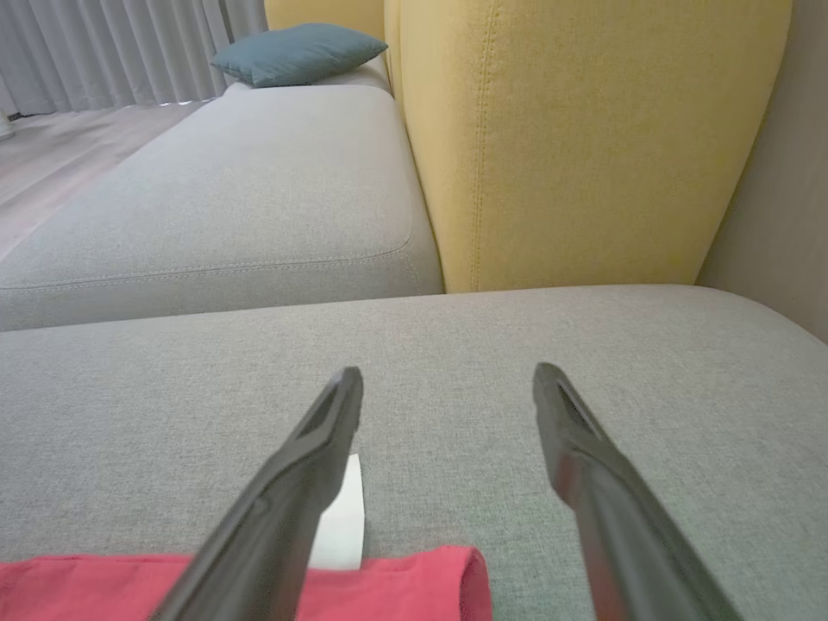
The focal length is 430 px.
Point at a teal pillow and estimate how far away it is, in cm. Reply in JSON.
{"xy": [295, 53], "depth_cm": 131.9}
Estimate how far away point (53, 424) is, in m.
0.244
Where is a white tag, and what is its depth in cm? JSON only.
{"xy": [342, 517], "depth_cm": 19.6}
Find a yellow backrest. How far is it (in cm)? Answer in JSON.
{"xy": [579, 129], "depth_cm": 37.6}
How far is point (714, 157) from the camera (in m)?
0.408
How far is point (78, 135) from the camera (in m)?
2.406
